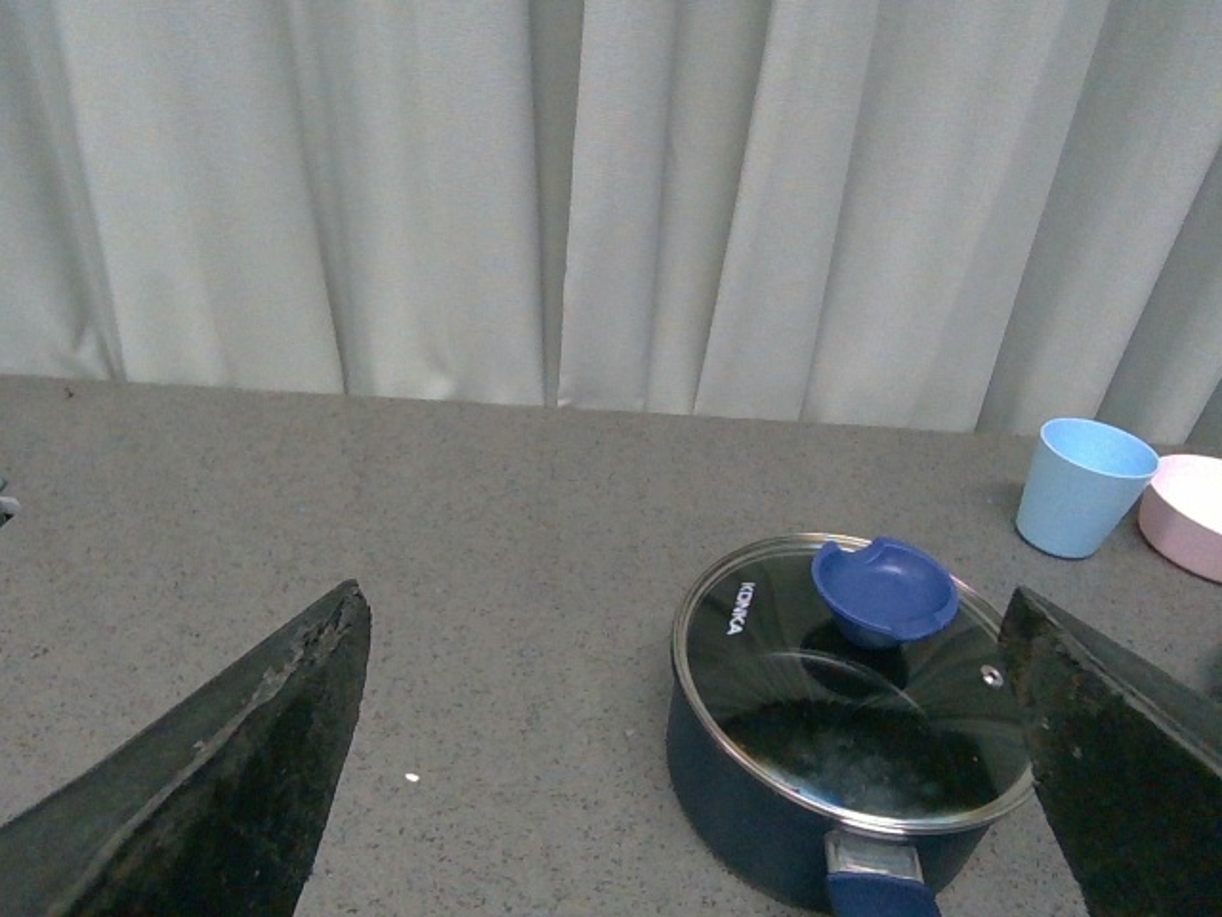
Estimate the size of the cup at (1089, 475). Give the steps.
True span ≈ 10.3 cm
Edge pixels: (1063, 556), (1106, 425)
Span in pixels = √((1106 - 1063)² + (556 - 425)²) = 138 px
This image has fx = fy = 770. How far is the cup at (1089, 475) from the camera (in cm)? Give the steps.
Depth = focal length × true span / span in pixels = 770 × 10.3 / 138 = 57.5 cm
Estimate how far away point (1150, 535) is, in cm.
58.2
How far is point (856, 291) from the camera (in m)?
0.647
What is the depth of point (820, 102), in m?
0.545
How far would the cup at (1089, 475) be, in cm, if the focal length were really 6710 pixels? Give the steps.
Depth = focal length × true span / span in pixels = 6710 × 10.3 / 138 = 500.8 cm
